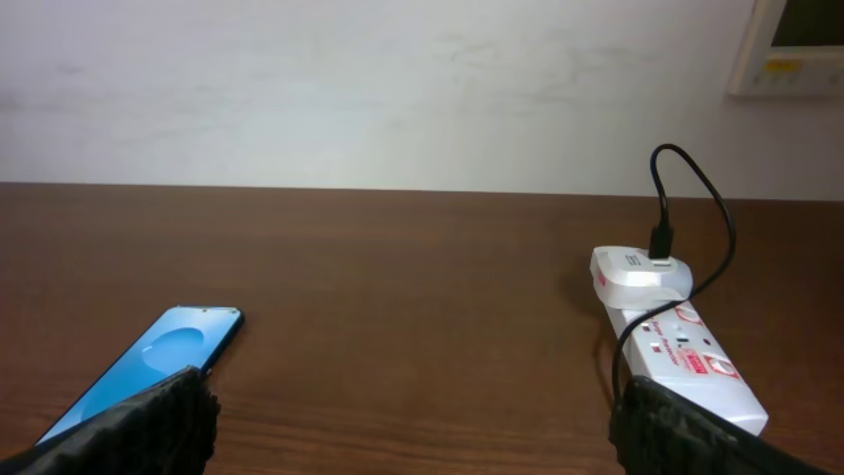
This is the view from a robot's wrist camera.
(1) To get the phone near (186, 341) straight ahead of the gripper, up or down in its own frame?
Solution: down
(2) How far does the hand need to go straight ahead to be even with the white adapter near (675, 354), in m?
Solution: 0.171
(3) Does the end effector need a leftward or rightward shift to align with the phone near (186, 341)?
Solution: left
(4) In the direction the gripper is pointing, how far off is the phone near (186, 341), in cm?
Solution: 20.9
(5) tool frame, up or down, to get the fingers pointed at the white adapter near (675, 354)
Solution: down
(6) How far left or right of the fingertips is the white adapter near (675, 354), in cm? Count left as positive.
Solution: -18.3
